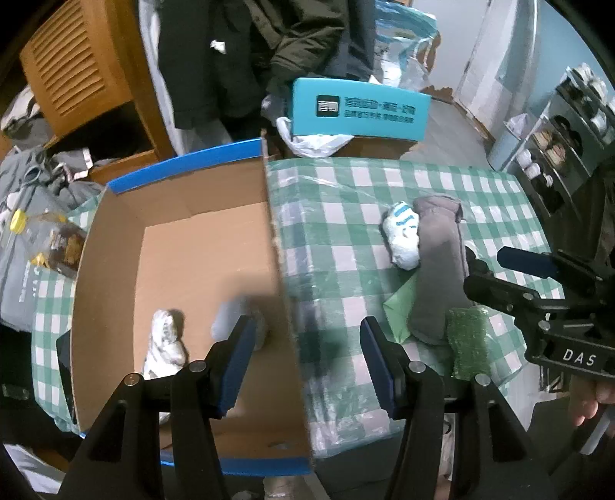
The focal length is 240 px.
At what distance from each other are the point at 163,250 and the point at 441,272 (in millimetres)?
385

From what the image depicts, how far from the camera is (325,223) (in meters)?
0.315

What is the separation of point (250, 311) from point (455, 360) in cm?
24.8

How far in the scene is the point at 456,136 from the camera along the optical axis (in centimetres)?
110.2

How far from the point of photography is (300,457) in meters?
0.126

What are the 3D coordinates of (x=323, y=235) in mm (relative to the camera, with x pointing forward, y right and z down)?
(306, 22, -31)

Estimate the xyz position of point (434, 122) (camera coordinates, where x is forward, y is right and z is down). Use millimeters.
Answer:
(1132, 799, -852)

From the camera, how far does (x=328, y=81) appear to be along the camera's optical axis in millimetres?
386

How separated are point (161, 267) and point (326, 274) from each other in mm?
229

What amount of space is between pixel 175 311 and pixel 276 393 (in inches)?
6.33

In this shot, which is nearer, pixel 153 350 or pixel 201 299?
pixel 153 350

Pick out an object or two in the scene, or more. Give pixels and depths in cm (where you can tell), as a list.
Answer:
- white rolled sock (163, 346): 21.0 cm
- teal box (361, 109): 44.2 cm
- shelf rack (568, 127)
- wooden cabinet (77, 69)
- plastic bag (315, 140): 47.8 cm
- open cardboard box (115, 239): 23.7 cm

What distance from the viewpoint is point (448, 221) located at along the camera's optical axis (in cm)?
28.8

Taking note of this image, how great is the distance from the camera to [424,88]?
1.513 feet

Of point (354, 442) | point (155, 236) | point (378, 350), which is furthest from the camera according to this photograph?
point (155, 236)

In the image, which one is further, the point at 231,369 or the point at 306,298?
the point at 306,298

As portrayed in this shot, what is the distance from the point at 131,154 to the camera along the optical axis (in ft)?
2.097

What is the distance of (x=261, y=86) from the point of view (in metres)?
0.460
